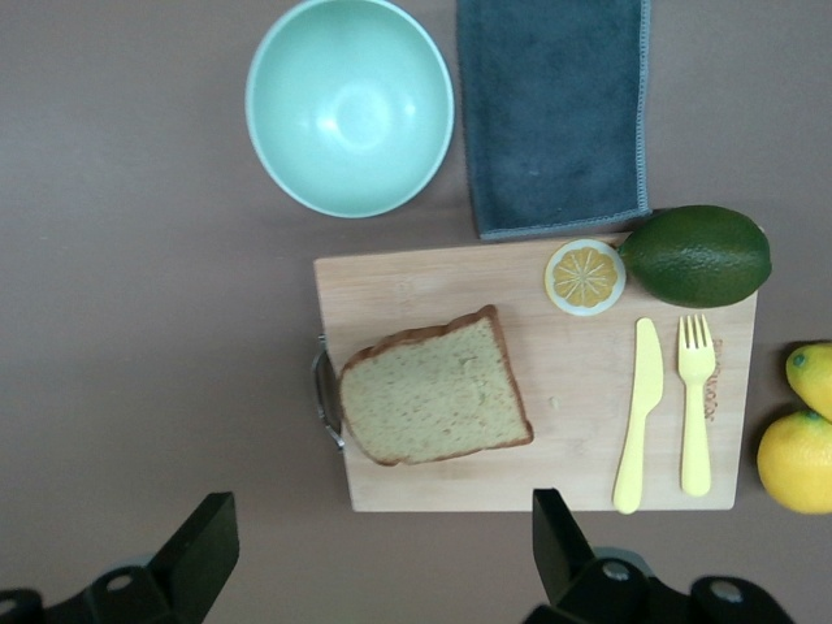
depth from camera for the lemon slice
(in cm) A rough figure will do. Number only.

37

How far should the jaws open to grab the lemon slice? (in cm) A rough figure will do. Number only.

6

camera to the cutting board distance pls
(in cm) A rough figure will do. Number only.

40

